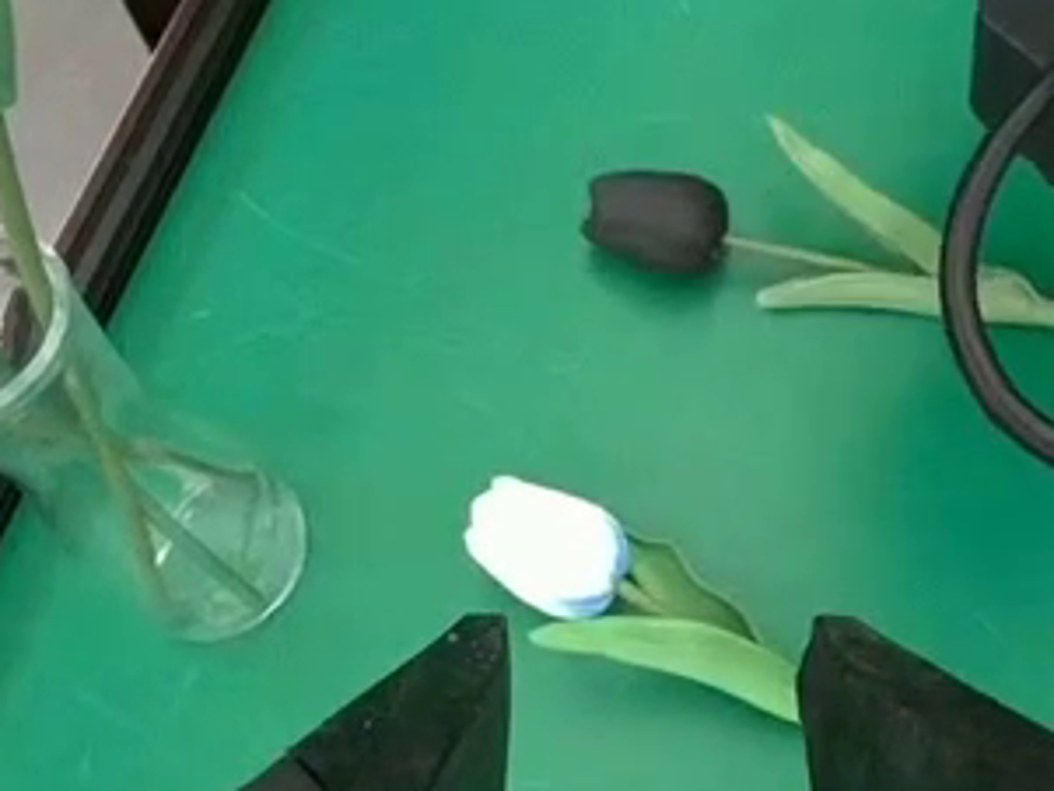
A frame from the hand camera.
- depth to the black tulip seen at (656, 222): 375 mm
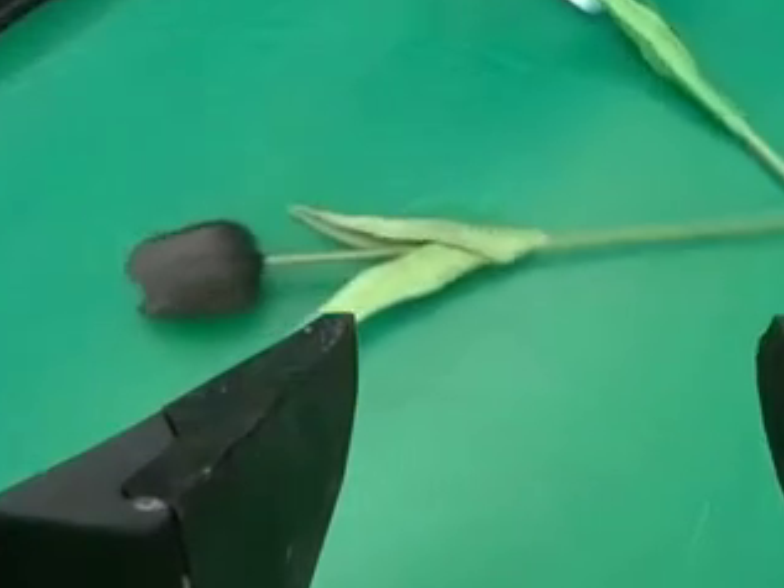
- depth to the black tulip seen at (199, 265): 293 mm
